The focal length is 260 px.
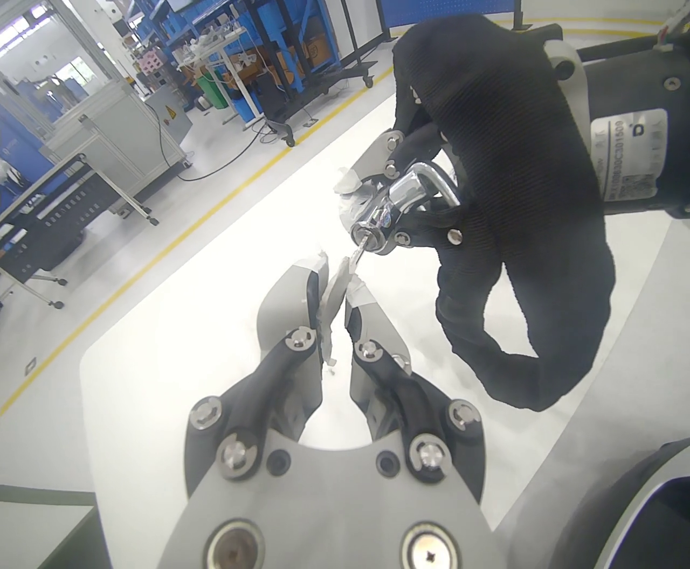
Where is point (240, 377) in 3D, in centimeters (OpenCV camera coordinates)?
(-12.7, 12.6, 34.2)

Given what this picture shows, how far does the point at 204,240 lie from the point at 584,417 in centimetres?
203.7

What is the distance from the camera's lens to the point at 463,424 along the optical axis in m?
0.07

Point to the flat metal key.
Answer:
(354, 257)

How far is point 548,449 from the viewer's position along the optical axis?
0.21 m

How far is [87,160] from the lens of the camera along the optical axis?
1.82 m

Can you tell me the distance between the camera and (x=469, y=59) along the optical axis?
7.8cm

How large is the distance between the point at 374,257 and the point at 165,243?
2180mm

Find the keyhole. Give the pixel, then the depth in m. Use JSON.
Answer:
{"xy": [363, 235], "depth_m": 0.138}

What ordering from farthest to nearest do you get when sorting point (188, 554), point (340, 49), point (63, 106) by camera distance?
1. point (340, 49)
2. point (63, 106)
3. point (188, 554)

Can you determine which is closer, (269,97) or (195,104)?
(269,97)

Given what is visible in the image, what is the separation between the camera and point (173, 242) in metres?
1.97

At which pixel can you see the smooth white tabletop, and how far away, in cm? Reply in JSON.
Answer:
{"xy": [188, 324], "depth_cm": 42.9}

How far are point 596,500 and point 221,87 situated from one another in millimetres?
4168

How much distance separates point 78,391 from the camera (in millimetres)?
1408

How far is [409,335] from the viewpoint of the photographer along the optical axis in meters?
0.31

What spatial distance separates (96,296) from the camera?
76.01 inches

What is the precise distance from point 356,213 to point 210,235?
6.398ft

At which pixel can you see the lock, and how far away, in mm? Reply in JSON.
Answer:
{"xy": [401, 195], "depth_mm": 119}

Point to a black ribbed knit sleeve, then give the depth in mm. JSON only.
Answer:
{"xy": [501, 162], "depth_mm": 82}

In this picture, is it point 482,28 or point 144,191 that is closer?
point 482,28

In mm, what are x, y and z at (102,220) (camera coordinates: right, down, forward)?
(-2682, -732, 2832)
